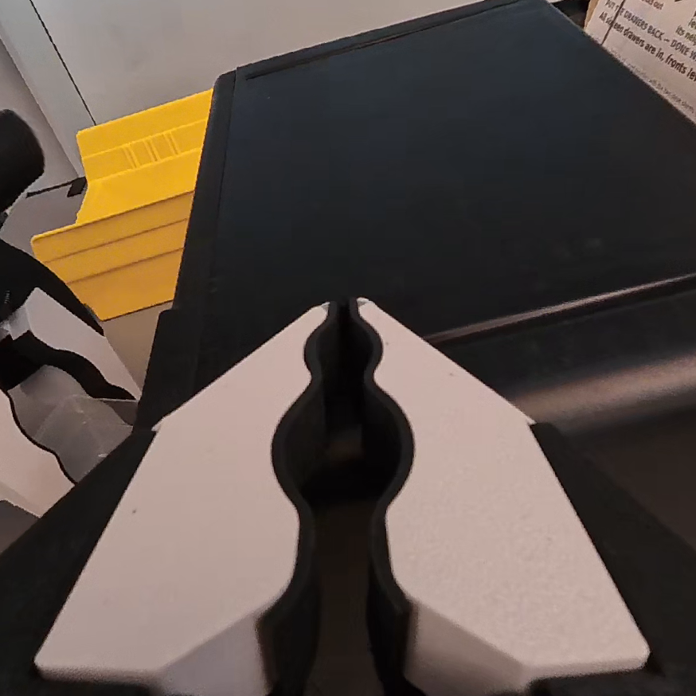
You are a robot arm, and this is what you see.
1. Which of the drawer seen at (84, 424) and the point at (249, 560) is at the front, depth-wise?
Of the drawer seen at (84, 424) and the point at (249, 560), the camera is closer to the point at (249, 560).
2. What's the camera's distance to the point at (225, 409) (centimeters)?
The point at (225, 409) is at a depth of 10.0cm.
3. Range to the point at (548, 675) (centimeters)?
Relative to the camera, the point at (548, 675) sits at a depth of 6.3cm.
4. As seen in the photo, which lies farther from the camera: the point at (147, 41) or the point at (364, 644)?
When the point at (147, 41) and the point at (364, 644) are compared by camera distance, the farther is the point at (147, 41).
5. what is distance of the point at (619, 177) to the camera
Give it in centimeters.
From where the picture was taken, the point at (619, 177) is about 17.4cm away.
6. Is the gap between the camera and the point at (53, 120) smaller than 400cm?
yes
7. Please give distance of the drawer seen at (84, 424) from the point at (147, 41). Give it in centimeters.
distance from the drawer seen at (84, 424) to the point at (147, 41) is roughly 283.1cm
